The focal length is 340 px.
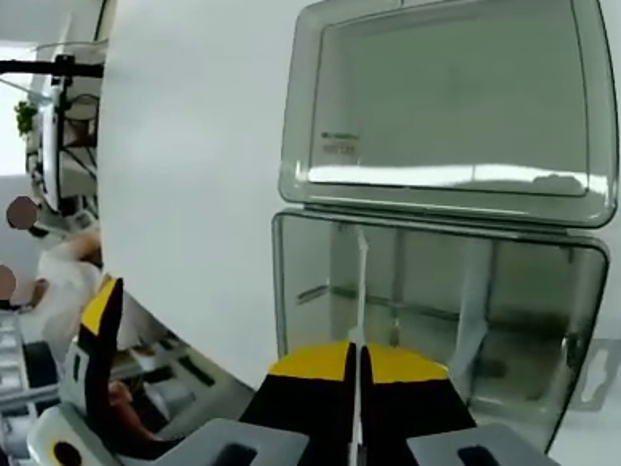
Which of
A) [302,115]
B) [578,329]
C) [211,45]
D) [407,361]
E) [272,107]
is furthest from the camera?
[211,45]

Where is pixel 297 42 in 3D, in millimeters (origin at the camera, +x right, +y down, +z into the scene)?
(-10, -111, 175)

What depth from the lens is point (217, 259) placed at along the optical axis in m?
0.314

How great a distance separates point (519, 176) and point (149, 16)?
53.9 cm

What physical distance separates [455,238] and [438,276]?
24 millimetres

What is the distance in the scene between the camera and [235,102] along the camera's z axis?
0.880 feet

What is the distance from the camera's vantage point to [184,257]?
36.2 centimetres

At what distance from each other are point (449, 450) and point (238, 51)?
0.302 metres

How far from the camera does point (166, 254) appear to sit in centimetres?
39.5

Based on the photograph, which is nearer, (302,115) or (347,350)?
(347,350)

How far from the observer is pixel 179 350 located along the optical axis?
1.881m

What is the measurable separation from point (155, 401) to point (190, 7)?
226.0cm

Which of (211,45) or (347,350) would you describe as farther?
(211,45)

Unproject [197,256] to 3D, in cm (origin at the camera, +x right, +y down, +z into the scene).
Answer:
(-11.9, 2.6, 34.1)

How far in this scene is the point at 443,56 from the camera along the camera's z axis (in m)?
0.129

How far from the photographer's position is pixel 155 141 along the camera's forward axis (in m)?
0.385

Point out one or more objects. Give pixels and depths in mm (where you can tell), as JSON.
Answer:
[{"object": "divider", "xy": [363, 281]}, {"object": "tray", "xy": [549, 329], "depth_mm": 136}]

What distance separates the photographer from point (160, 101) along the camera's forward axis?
0.370 m
